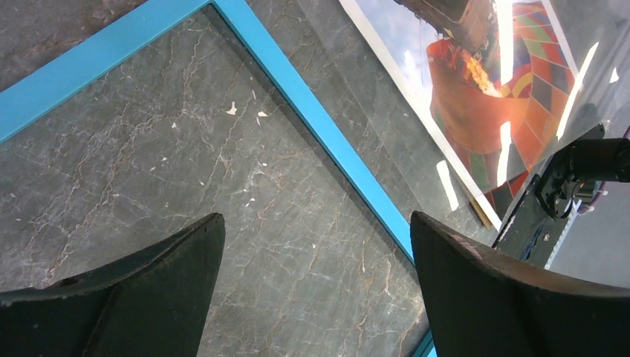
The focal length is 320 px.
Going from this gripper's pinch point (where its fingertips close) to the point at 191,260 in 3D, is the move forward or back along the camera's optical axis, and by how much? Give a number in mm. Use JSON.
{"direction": "back", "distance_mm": 41}

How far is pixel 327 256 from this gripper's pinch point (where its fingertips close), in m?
0.169

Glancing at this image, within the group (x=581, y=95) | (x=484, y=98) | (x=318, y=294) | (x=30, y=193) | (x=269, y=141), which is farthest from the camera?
(x=581, y=95)

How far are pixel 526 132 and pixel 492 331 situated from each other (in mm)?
446

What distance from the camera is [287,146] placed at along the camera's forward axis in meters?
0.284

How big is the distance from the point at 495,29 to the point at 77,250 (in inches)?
19.22

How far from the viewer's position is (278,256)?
0.938ft

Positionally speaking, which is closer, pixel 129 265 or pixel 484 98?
pixel 129 265

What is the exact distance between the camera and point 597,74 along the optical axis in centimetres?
52.6

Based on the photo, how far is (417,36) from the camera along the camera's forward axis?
34.1cm

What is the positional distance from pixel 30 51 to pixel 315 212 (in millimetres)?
232

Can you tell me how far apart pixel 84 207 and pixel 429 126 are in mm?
322

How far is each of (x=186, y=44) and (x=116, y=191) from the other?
4.71 inches

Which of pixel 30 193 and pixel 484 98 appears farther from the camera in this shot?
pixel 484 98

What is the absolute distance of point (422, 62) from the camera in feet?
1.132

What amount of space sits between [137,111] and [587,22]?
2.134 feet

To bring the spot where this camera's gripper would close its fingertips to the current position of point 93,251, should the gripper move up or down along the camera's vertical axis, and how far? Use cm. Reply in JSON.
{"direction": "down", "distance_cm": 3.2}

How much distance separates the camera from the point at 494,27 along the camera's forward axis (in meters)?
0.399

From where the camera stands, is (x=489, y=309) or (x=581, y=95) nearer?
(x=489, y=309)

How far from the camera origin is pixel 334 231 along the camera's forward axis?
1.022ft

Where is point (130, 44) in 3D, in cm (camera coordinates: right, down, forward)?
(-12.5, -8.8, 20.8)

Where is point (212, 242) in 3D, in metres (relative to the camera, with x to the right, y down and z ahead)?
(-0.044, 0.026, 0.129)

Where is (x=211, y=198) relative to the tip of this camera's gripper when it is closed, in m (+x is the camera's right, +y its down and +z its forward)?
(-0.085, -0.004, 0.107)

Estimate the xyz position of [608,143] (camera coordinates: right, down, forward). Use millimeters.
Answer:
(407, -50, 450)

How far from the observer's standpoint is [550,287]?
0.065m

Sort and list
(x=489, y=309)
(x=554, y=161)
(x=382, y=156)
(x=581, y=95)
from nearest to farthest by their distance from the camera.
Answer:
1. (x=489, y=309)
2. (x=382, y=156)
3. (x=554, y=161)
4. (x=581, y=95)

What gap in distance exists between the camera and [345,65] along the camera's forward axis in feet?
1.007
